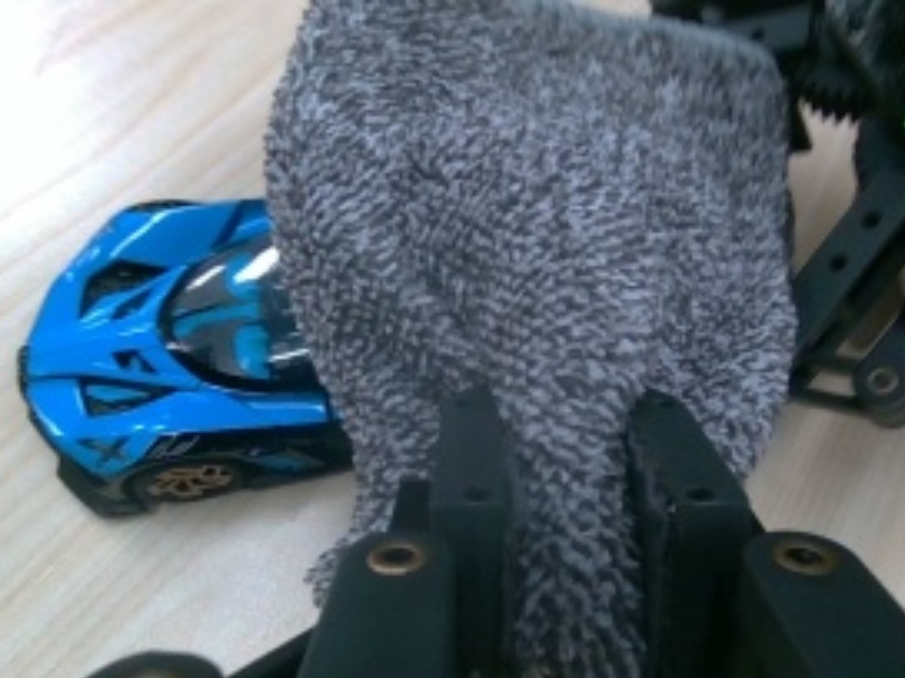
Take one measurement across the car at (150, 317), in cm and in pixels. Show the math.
Physical size ≈ 6.7 cm
Edge pixels: (115, 216), (211, 493)
Size in pixels = √((211 - 115)² + (493 - 216)²) = 293 px
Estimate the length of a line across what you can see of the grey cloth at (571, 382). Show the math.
Physical size ≈ 6.9 cm
Edge pixels: (324, 382), (783, 382)
Size in pixels = 783 - 324 = 459 px
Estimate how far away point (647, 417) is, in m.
0.09
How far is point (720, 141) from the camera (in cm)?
13.3
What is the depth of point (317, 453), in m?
0.16
